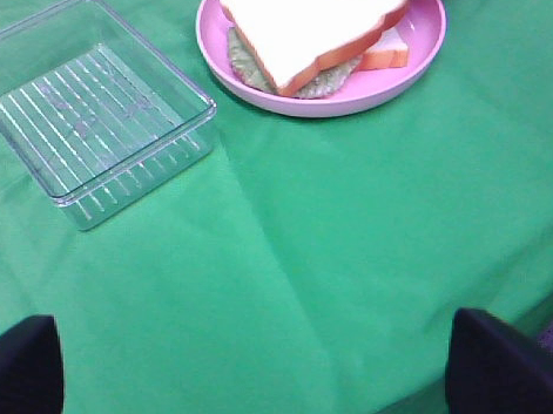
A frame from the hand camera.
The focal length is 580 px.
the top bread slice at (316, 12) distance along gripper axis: 377 millimeters
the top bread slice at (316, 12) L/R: Right
